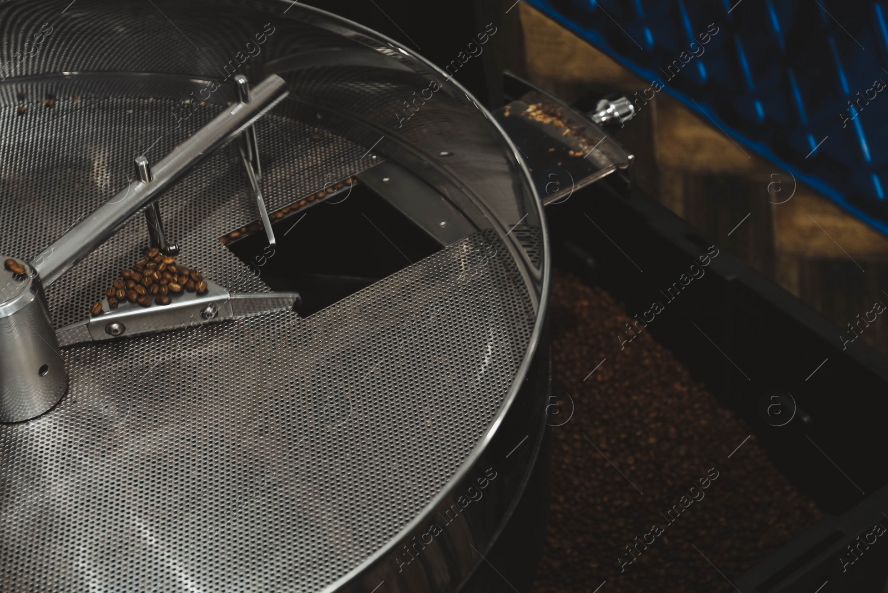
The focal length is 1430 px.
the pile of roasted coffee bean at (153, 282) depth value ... 41.8 in
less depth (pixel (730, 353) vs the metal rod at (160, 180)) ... The metal rod at (160, 180)
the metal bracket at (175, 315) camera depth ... 42.1 in
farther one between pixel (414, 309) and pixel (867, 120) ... Pixel (867, 120)
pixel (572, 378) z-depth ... 60.7 in
